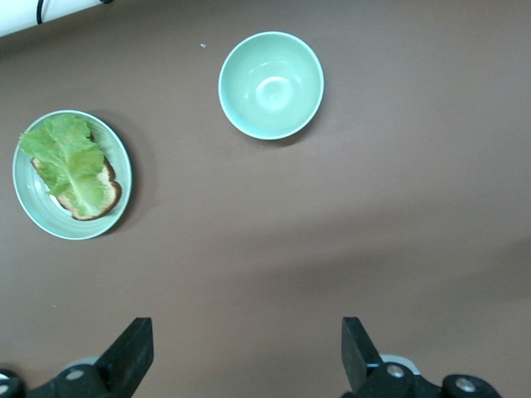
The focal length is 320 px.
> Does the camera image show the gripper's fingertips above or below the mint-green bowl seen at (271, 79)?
Below
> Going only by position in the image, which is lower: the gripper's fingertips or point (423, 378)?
Point (423, 378)
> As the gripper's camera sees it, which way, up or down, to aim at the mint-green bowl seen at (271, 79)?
Up
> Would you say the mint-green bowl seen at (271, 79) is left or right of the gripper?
Right
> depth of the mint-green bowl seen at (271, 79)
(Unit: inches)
17.4 inches
